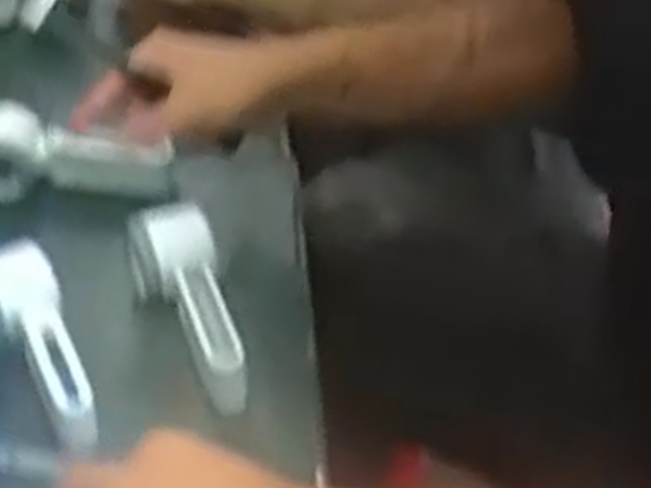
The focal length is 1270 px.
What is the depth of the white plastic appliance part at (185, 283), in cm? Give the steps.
Endpoints: (165, 204), (223, 415)
Physical span: about 14.3 cm
Apparent span = sqrt((223 - 165)^2 + (415 - 204)^2) = 219 px
Depth = focal length * physical span / apparent span = 1270 * 14.3 / 219 = 82.9 cm
